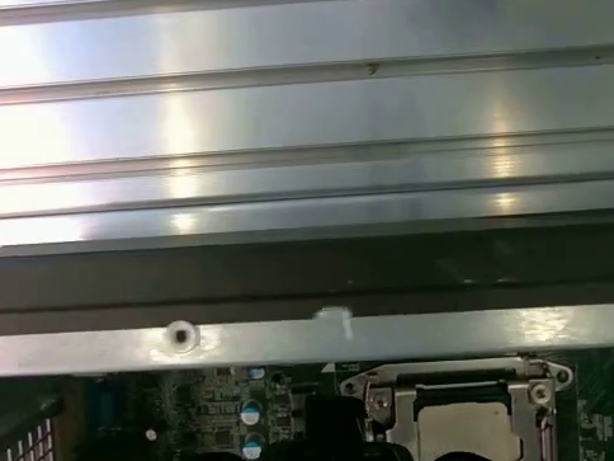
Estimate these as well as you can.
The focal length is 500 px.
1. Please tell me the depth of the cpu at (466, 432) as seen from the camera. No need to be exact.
The depth is 0.22 m.
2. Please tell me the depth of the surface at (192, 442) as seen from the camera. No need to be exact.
The depth is 0.23 m.
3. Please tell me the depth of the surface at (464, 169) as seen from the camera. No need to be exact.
The depth is 0.26 m.
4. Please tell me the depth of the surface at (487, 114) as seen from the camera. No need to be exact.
The depth is 0.26 m.
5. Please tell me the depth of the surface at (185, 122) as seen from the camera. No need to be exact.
The depth is 0.26 m.
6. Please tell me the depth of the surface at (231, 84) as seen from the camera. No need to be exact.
The depth is 0.26 m.
